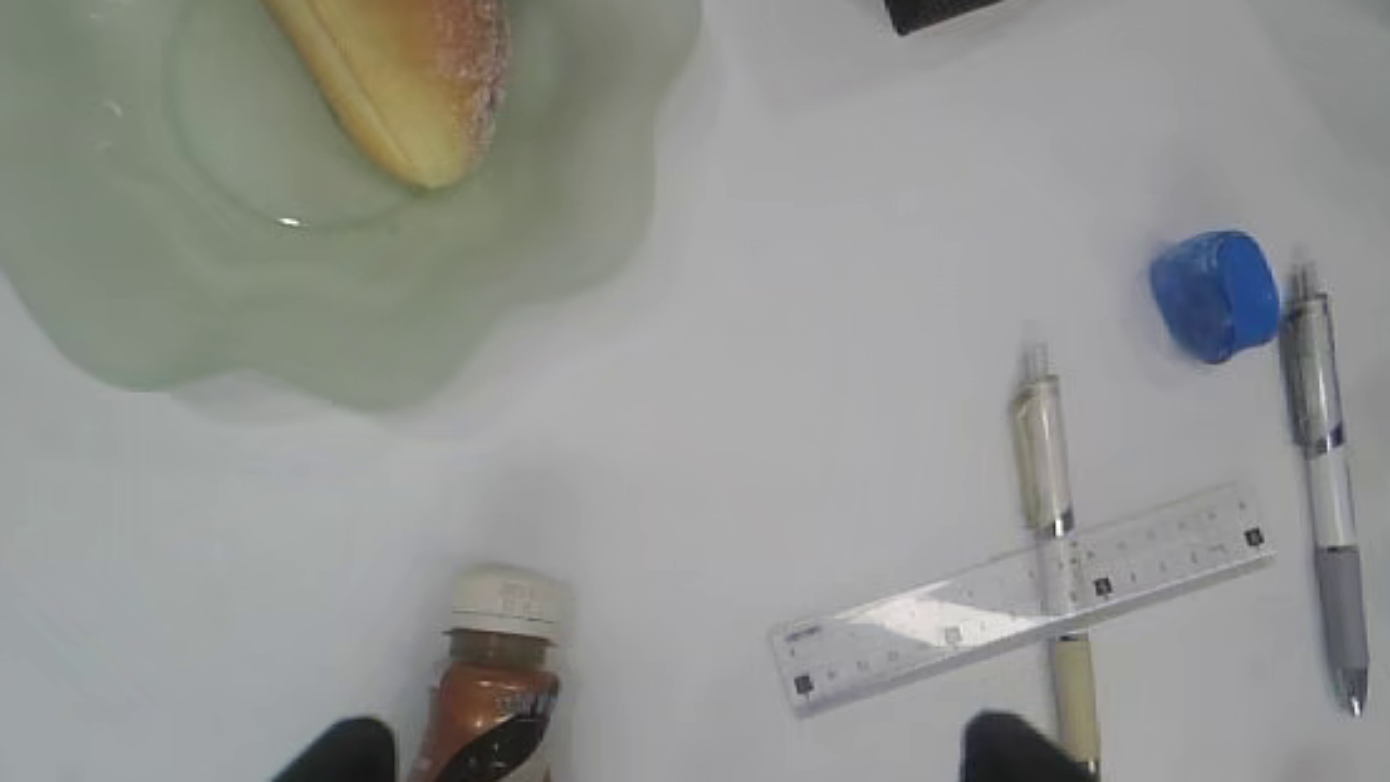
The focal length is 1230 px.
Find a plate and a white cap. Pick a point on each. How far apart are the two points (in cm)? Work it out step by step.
Plate: at (96, 111), depth ≈ 36.8 cm
White cap: at (493, 597), depth ≈ 34.9 cm
Offset in the image plane ≈ 18.5 cm
Depth offset = 36.8 - 34.9 = 1.9 cm
Straight-line distance = √(offset in the image plane² + depth offset²) = √(18.5² + 1.9²) = 18.6 cm
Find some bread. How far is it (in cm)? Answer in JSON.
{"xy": [388, 6], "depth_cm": 33.2}
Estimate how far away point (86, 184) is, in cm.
35.9
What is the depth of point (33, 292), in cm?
32.7
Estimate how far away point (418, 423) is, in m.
0.39
